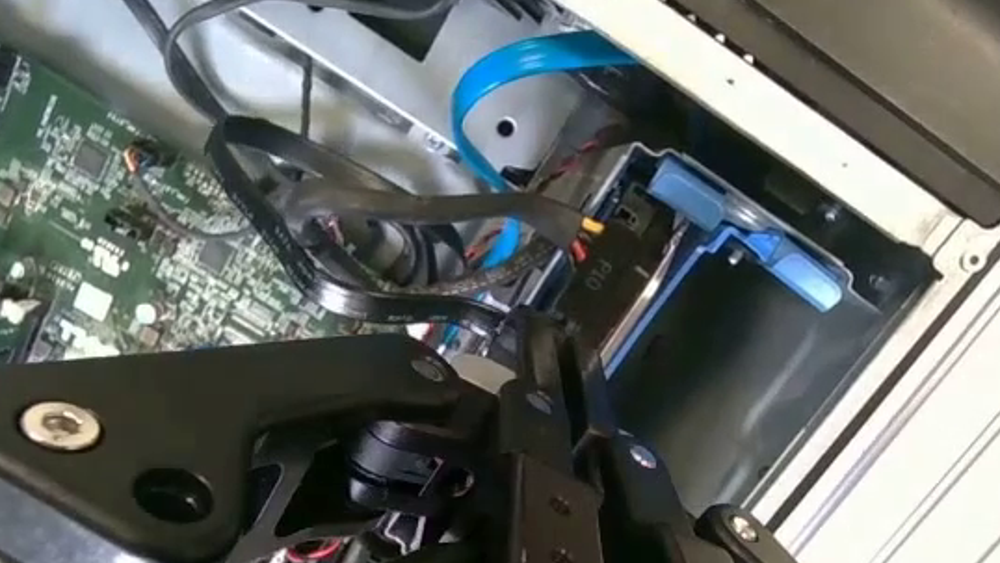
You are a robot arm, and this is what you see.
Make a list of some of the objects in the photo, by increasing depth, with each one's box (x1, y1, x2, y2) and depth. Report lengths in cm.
1. black cable: [424, 225, 468, 275]; 29.5 cm
2. black cable: [416, 242, 441, 286]; 30.0 cm

